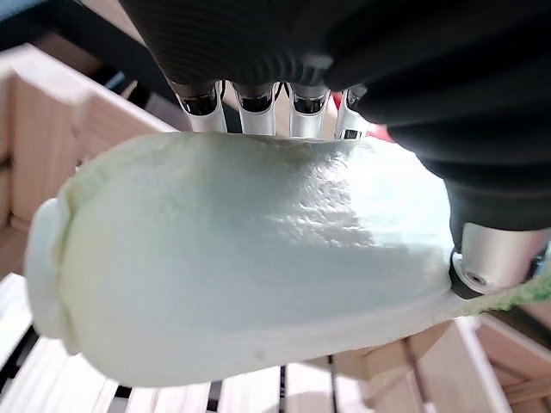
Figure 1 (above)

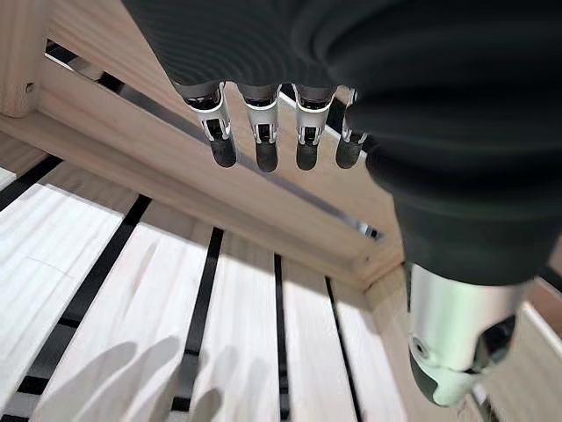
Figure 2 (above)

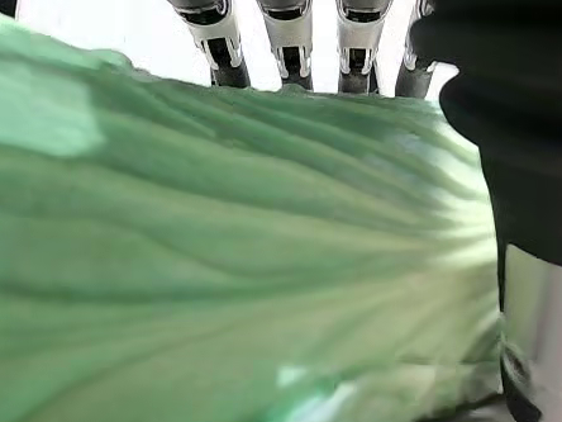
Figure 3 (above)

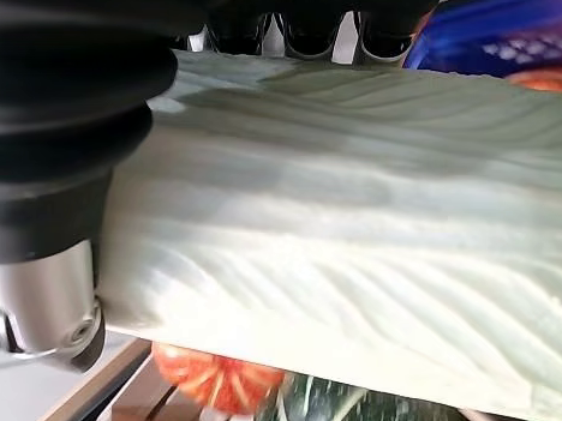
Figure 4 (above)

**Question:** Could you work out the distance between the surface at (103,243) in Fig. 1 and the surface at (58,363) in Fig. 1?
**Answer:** approximately 187 mm

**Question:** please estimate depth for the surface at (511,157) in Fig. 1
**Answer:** approximately 51 mm

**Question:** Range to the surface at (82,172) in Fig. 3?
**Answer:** approximately 84 mm

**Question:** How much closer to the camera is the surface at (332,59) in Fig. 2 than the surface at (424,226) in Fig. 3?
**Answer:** 36 mm

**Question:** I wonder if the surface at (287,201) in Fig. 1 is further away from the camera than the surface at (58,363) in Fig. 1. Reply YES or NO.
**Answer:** NO

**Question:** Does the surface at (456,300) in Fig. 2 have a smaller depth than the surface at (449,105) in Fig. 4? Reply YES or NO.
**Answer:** YES

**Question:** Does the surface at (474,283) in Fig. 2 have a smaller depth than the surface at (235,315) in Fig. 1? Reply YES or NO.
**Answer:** YES

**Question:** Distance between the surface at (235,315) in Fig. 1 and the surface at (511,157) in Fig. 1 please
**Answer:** approximately 80 mm

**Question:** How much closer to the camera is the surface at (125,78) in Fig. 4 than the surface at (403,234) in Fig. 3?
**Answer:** 38 mm

